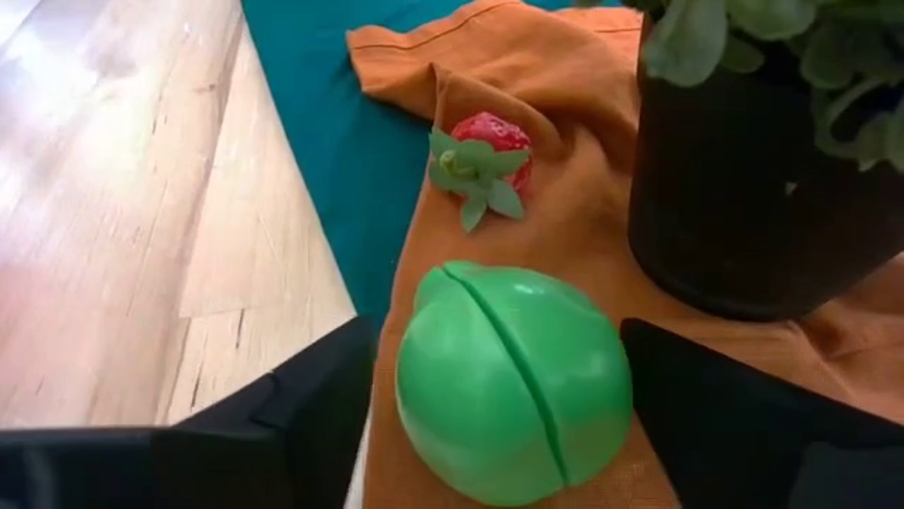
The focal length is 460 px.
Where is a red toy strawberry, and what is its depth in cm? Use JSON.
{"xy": [482, 163], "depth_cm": 15.0}
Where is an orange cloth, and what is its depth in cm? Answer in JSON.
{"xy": [528, 64], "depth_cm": 21.1}
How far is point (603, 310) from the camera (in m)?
0.137
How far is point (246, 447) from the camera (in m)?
0.048
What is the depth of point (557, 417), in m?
0.083
